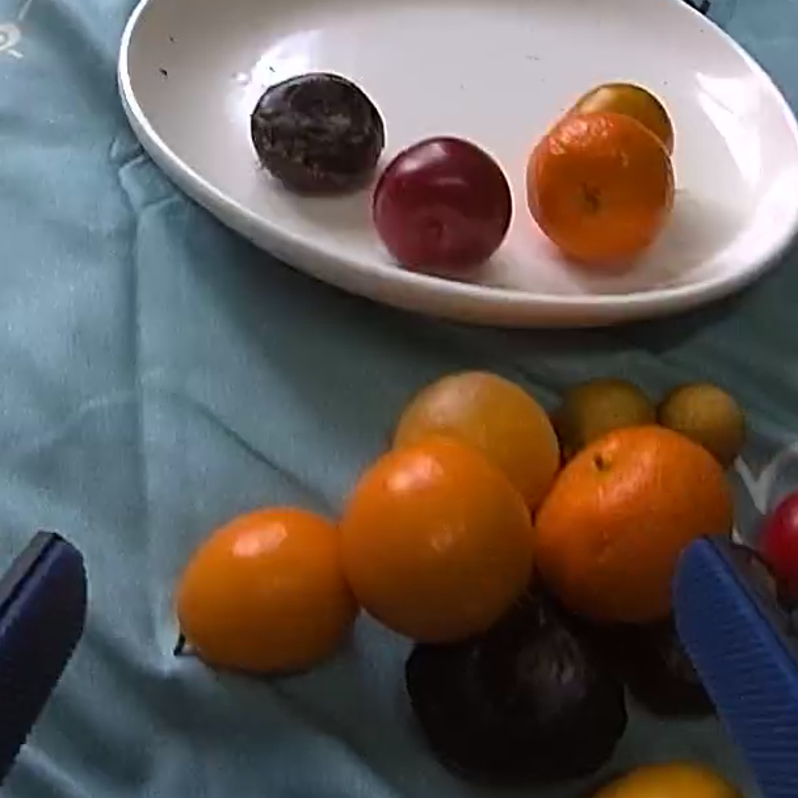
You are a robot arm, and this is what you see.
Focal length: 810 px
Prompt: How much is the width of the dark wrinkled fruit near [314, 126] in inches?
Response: 1.6

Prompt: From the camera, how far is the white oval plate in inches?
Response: 13.4

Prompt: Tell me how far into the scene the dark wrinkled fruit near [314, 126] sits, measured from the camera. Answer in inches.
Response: 9.7

